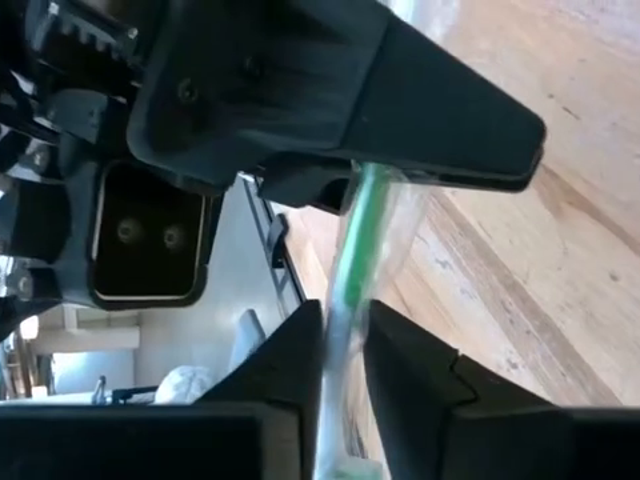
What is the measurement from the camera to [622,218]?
16.6 centimetres

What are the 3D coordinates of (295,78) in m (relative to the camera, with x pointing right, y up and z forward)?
(-0.005, 0.035, 0.094)

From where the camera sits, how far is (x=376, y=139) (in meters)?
0.088

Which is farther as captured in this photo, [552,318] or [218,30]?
[552,318]

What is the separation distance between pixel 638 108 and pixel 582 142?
2.2cm

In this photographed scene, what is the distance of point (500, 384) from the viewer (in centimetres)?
6.5

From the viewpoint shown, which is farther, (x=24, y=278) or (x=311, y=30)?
(x=24, y=278)

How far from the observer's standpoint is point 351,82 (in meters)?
0.089

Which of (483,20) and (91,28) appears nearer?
(91,28)

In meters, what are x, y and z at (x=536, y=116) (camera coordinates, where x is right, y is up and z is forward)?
(0.040, 0.023, 0.083)

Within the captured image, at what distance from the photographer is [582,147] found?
0.180 m

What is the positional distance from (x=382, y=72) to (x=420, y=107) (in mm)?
10

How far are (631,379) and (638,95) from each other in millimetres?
104

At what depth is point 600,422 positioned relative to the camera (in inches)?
1.40

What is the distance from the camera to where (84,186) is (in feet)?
0.382

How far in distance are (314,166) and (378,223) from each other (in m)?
0.036

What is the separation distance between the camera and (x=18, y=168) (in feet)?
0.383
